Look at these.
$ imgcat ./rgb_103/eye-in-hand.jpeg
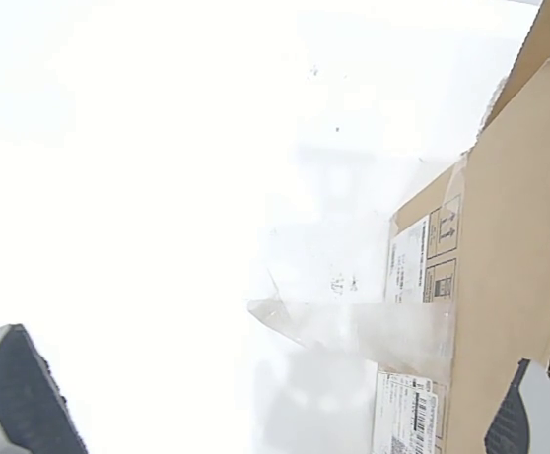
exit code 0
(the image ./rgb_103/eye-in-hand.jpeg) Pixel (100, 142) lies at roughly 0.440 m from the camera.
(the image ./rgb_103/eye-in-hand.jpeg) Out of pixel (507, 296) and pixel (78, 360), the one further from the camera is pixel (78, 360).
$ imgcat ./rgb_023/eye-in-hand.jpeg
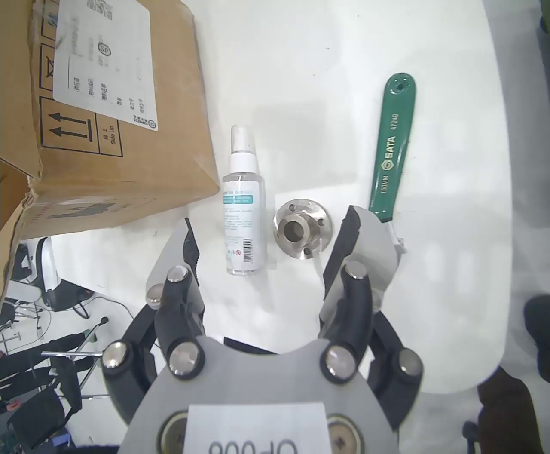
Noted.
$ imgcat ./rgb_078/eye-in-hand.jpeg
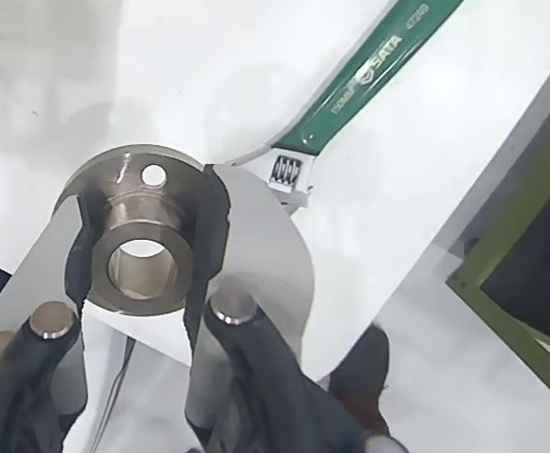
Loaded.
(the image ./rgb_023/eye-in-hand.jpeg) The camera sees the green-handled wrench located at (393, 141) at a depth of 0.142 m.
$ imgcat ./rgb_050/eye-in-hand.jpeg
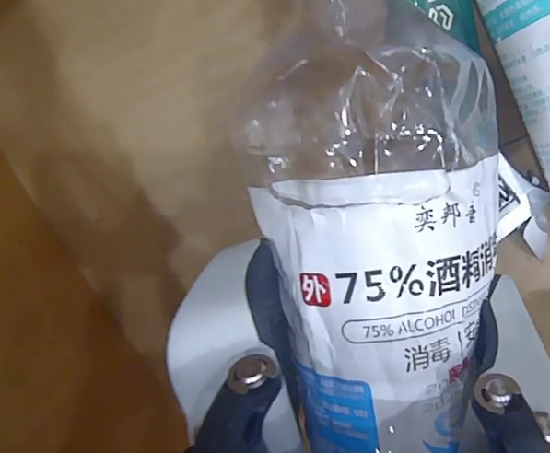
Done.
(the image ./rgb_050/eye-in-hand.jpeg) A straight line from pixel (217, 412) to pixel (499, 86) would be 0.125 m long.
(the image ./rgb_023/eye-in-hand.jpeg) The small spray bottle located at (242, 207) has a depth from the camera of 0.185 m.
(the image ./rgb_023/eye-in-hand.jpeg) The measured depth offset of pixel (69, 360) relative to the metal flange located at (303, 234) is 1.196 m.
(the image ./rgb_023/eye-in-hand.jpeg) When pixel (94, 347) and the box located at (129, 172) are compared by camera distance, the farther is pixel (94, 347).
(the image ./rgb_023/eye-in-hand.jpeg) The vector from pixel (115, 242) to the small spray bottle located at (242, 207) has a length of 0.339 m.
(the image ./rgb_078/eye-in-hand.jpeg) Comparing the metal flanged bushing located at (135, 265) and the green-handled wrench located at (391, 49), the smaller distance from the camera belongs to the metal flanged bushing.
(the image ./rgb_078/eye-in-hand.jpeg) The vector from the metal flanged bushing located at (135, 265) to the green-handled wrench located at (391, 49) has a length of 0.156 m.
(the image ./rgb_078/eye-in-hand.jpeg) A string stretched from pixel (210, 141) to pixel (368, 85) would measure 0.077 m.
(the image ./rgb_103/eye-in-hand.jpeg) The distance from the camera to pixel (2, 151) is 0.433 m.
